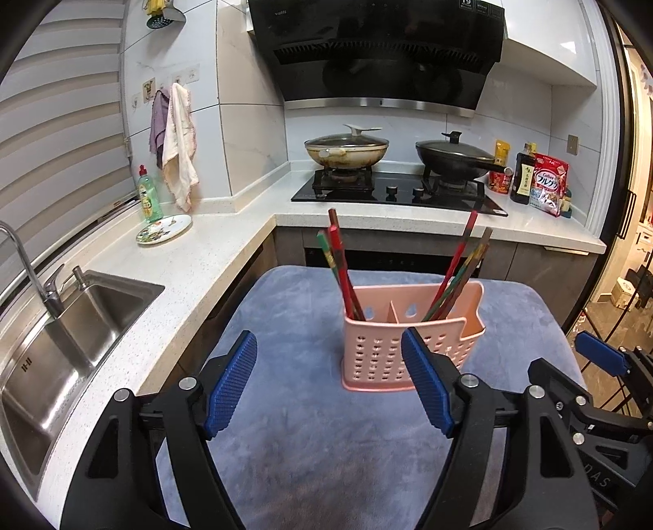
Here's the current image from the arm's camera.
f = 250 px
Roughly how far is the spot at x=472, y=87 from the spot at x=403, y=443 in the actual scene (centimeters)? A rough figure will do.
121 centimetres
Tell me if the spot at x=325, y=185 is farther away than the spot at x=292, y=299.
yep
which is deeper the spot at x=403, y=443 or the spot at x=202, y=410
the spot at x=403, y=443
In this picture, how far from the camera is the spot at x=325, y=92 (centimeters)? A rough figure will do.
92 centimetres
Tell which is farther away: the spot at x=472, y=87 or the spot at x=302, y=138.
the spot at x=302, y=138
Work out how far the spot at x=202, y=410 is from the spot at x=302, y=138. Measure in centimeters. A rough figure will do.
128 centimetres
